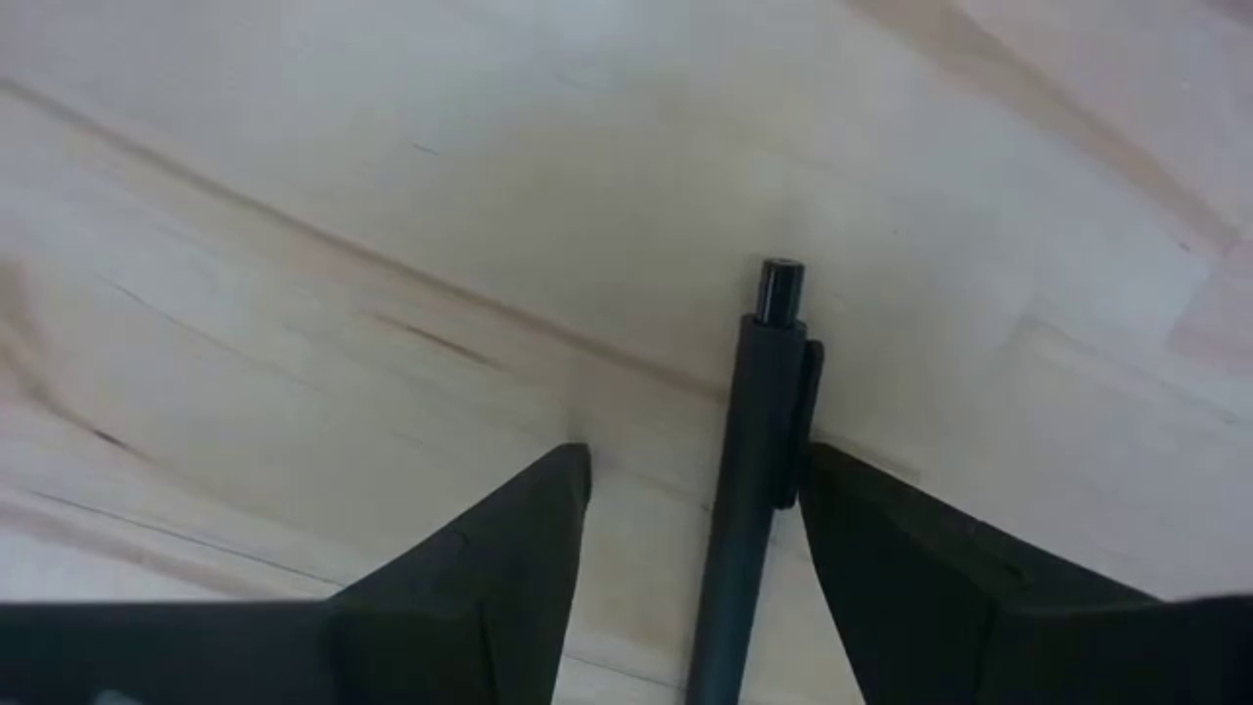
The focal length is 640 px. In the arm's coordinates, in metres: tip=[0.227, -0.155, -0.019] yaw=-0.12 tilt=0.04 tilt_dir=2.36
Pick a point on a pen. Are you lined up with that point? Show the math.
Pen: pixel (746, 514)
Going straight down, the gripper lands at: (689, 464)
Gap right in the picture ≈ 0.009 m
Gap up in the picture ≈ -0.003 m
Picture right, in the arm's axes = (cos(yaw), sin(yaw)) = (cos(-0.12), sin(-0.12)) = (0.993, -0.120)
Picture up, in the arm's axes = (-sin(yaw), cos(yaw)) = (0.120, 0.993)
Move = gap right × picture right + gap up × picture up = 0.009 × (0.993, -0.120) + (-0.003) × (0.120, 0.993) = (0.009, -0.004) m
Goal = tip + move = (0.227, -0.155) + (0.009, -0.004) = (0.236, -0.159) m
Length of the move = √(0.009² + (-0.004)²) = 0.010 m
Lined up (within 0.02 m)? 0.010 < 0.02, so yes
